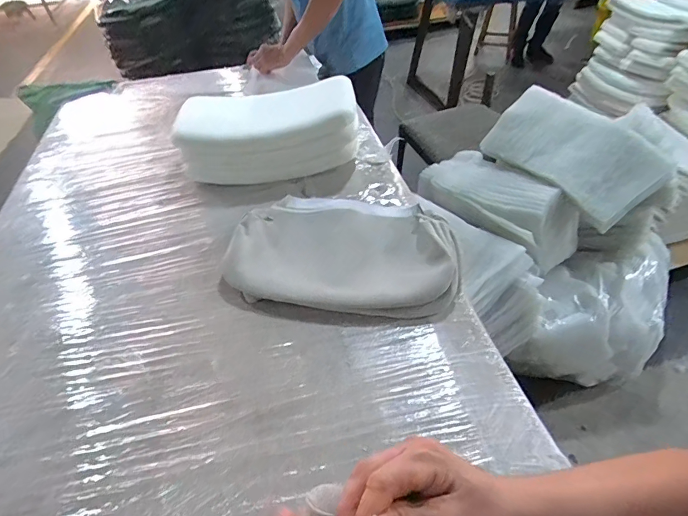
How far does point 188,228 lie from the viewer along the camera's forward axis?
95.9 centimetres

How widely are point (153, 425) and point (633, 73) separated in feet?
7.042

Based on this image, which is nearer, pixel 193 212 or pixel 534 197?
pixel 193 212

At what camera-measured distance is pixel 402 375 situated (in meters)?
0.672

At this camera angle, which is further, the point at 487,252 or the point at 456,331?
the point at 487,252

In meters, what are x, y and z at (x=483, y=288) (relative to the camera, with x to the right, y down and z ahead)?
(0.401, 0.089, 1.187)

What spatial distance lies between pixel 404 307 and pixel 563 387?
3.017 feet

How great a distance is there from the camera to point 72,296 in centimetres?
82.7

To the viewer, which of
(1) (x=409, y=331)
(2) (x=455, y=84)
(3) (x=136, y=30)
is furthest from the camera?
(2) (x=455, y=84)

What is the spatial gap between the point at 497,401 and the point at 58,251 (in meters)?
0.953

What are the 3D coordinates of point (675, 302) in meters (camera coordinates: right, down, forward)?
(1.224, 0.165, 1.529)

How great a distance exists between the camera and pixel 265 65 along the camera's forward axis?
1.418 m

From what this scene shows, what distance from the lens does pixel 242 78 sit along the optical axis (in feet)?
4.840

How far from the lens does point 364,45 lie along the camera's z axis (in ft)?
4.541

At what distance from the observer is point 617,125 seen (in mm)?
1195

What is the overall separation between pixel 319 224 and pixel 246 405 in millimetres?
408

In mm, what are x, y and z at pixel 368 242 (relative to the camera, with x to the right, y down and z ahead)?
(52, -33, 886)

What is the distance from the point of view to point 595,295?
125.0 centimetres

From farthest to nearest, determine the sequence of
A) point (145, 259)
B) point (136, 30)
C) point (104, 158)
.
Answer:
1. point (136, 30)
2. point (104, 158)
3. point (145, 259)

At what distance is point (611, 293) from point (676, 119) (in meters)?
0.872

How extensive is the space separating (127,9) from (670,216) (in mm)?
2566

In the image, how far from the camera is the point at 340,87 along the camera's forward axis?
1.071 meters

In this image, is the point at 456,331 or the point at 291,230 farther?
the point at 291,230
